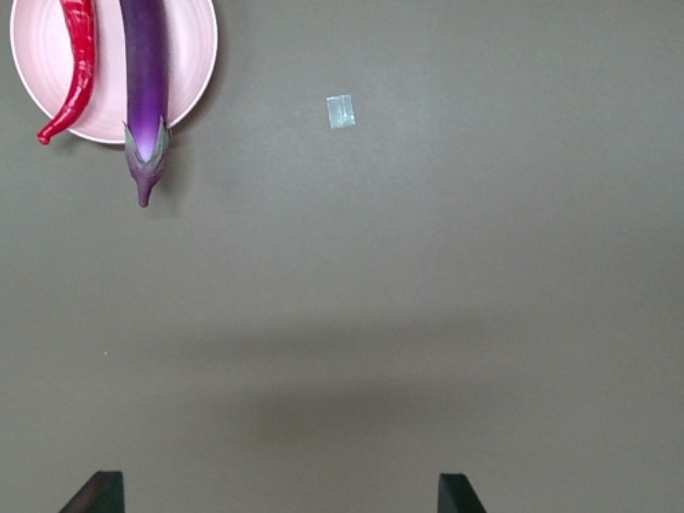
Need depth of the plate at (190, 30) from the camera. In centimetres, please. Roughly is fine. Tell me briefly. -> In camera coordinates, the plate at (190, 30) has a depth of 52cm.
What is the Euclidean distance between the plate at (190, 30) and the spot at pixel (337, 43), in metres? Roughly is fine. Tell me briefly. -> The plate at (190, 30) and the spot at pixel (337, 43) sit about 0.14m from each other.
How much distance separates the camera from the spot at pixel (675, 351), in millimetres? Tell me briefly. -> The range from the camera to the spot at pixel (675, 351) is 554mm.
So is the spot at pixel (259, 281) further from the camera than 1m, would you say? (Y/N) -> N
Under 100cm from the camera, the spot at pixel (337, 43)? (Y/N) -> Y
